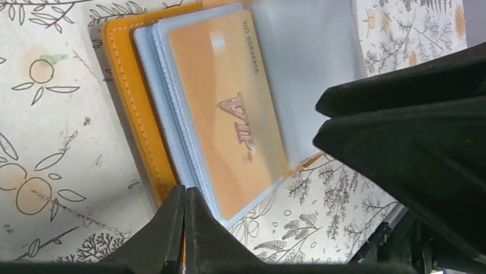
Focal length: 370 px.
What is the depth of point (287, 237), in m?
0.22
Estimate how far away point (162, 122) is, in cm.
14.7
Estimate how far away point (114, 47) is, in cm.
13.6
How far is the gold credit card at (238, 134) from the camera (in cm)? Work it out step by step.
Actual size: about 8.5 cm
Edges: (208, 20), (256, 198)
Size in the image = sqrt((256 - 208)^2 + (198 - 20)^2) = 184 px
Distance from the camera = focal length * actual size / size in the image = 370 * 8.5 / 184 = 17.1 cm
